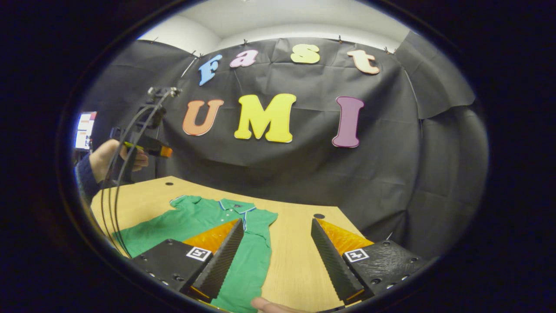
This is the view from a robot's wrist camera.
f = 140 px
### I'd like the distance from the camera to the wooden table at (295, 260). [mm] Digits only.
281

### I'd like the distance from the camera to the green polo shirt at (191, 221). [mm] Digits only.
372

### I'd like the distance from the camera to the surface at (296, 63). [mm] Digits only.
676

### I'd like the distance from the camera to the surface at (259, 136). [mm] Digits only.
747

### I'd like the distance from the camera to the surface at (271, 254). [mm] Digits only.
302

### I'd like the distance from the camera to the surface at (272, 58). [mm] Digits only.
706

